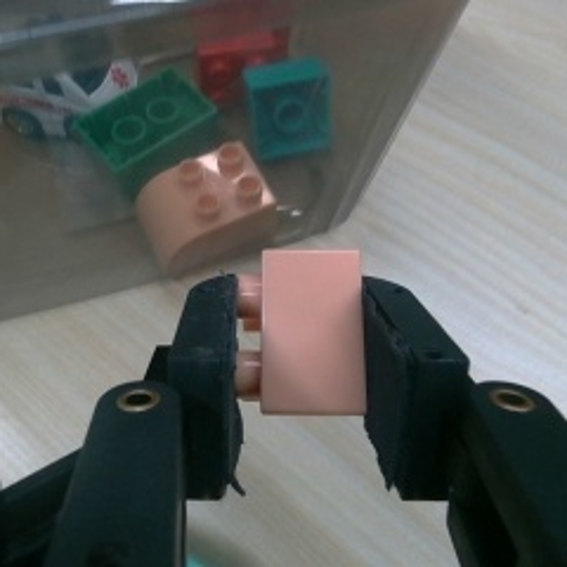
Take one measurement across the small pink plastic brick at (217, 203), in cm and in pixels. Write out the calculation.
Real span: about 4.0 cm
Edge pixels: (147, 233), (265, 183)
Span in pixels = sqrt((265 - 147)^2 + (233 - 183)^2) = 128 px
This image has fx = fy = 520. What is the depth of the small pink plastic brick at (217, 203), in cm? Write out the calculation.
Distance = focal length * real span / span in pixels = 520 * 4.0 / 128 = 16.2 cm
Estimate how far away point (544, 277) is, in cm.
20.3
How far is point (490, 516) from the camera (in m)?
0.06
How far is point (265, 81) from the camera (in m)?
0.11
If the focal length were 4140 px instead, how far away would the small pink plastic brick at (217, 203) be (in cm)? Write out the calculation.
Distance = focal length * real span / span in pixels = 4140 * 4.0 / 128 = 129.4 cm
